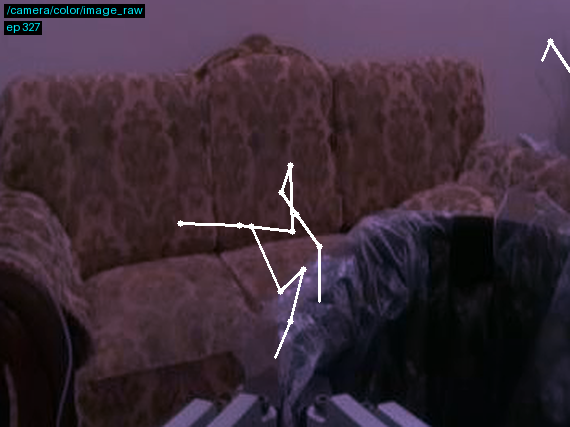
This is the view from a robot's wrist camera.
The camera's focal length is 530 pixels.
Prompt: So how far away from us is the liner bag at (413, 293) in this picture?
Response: around 0.34 meters

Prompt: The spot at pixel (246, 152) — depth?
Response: around 2.04 meters

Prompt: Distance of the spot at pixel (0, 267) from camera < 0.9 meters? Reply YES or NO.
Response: NO

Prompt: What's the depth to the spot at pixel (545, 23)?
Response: around 2.94 meters

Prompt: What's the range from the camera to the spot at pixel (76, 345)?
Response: around 1.36 meters

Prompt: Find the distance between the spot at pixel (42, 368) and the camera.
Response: around 1.31 meters

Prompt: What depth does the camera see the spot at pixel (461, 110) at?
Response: around 2.38 meters

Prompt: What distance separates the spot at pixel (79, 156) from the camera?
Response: around 1.80 meters

